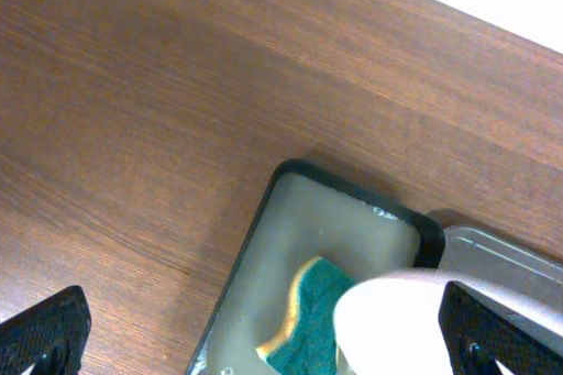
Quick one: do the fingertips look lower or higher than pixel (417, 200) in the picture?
lower
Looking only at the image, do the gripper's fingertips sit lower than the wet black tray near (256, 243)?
yes
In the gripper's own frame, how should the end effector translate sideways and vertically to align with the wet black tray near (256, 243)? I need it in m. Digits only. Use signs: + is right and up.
(-0.011, -0.157)
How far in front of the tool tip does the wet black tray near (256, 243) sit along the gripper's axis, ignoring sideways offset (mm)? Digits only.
238
